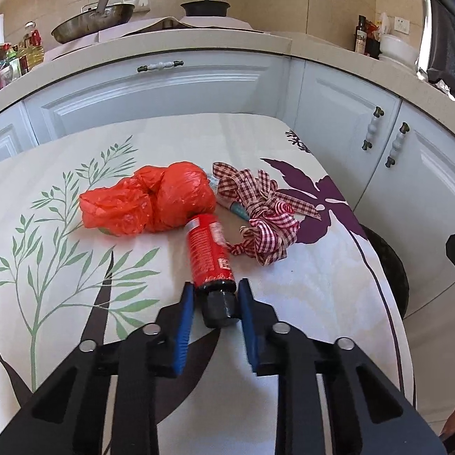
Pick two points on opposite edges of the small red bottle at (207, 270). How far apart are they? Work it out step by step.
Real size ~ 2.1 cm
Opposite edges: (192, 274), (229, 267)
Size in the image = sqrt((229 - 192)**2 + (274 - 267)**2) = 38 px
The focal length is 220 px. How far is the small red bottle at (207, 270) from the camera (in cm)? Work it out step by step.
Distance = focal length * real size / size in the image = 220 * 2.1 / 38 = 12.2 cm
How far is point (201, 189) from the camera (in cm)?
13.7
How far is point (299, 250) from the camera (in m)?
0.15
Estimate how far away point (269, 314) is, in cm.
8.9
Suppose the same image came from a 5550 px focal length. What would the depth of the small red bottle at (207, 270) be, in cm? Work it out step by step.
Distance = focal length * real size / size in the image = 5550 * 2.1 / 38 = 306.7 cm
